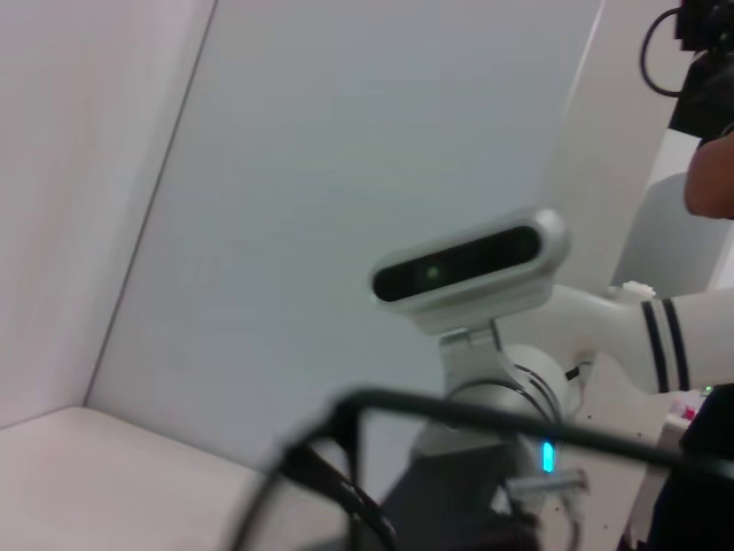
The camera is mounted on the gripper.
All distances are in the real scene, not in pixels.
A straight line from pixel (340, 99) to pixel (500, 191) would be 0.194 m long.
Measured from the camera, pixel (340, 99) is 0.737 m away.
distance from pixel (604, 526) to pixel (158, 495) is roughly 1.421 m
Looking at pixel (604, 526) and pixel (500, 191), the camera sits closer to pixel (500, 191).
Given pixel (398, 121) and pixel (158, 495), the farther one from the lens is pixel (398, 121).
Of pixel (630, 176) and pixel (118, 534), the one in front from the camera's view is pixel (118, 534).
